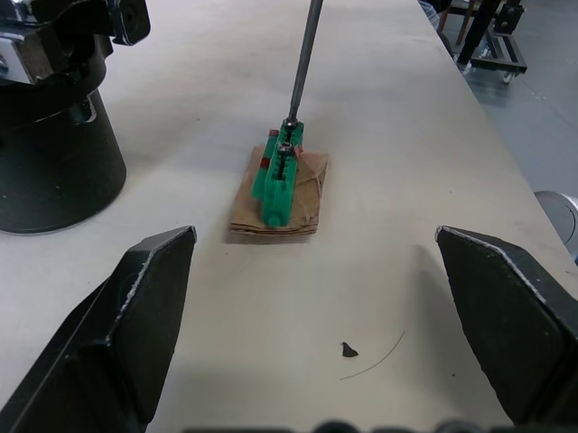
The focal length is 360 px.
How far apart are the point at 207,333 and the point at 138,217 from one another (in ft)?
0.159

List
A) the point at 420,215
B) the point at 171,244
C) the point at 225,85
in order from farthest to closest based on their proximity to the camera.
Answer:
the point at 225,85 → the point at 420,215 → the point at 171,244

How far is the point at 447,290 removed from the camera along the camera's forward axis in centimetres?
10.2

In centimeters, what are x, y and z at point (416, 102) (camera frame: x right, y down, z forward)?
(6.3, -5.4, 17.4)

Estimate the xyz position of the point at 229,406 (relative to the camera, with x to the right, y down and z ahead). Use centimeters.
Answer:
(-1.3, 4.2, 7.7)

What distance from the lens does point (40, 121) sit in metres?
0.089

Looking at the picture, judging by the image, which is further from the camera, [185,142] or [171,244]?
[185,142]

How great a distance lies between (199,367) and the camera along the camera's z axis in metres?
0.082

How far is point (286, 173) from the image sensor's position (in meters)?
0.112

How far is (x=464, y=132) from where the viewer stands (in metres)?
0.158

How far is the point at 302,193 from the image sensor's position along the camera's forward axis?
0.397ft

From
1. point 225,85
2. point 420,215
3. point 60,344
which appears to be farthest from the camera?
point 225,85

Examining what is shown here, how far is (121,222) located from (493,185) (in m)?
0.133

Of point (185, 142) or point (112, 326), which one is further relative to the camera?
point (185, 142)

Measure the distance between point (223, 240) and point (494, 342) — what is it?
75mm

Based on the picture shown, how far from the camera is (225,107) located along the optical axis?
161 millimetres

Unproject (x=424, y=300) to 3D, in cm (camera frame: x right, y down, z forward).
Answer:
(3.8, 2.4, 9.9)

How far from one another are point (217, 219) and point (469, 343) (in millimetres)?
79

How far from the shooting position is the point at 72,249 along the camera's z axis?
0.107m

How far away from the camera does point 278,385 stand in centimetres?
8.1

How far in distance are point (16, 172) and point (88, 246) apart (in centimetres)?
2.7

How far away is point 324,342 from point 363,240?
36 millimetres

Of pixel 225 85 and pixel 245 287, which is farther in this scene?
pixel 225 85
